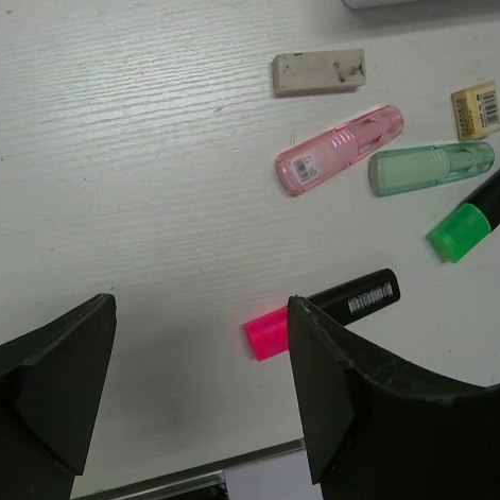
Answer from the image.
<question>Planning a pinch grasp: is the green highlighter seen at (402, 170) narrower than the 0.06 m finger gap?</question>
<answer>yes</answer>
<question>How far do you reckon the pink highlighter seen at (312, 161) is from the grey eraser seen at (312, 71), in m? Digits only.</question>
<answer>0.052</answer>
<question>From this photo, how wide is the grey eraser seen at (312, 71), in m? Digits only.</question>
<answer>0.022</answer>
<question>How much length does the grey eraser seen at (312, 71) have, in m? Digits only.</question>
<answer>0.056</answer>
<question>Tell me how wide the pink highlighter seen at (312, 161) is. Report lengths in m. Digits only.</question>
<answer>0.024</answer>
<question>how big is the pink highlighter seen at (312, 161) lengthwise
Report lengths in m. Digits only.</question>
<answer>0.088</answer>
